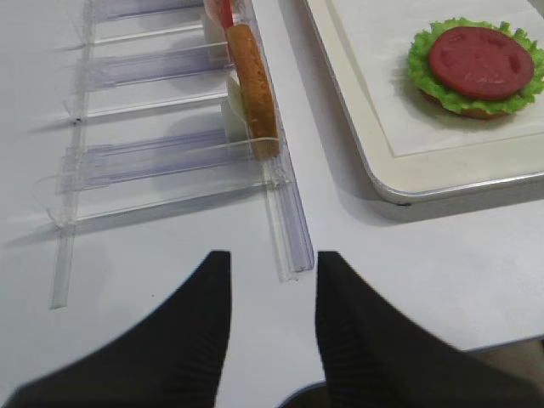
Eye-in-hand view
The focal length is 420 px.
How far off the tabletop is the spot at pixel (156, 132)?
0.0 cm
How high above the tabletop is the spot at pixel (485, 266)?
0.0 cm
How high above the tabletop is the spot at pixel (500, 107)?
2.2 cm
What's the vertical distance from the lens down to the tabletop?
27.8 cm
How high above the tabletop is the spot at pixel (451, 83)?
2.8 cm
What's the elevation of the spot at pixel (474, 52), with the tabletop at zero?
3.1 cm
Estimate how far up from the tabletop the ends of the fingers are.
16.1 cm
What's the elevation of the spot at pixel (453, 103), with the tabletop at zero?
2.1 cm
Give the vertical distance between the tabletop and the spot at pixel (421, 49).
2.4 cm
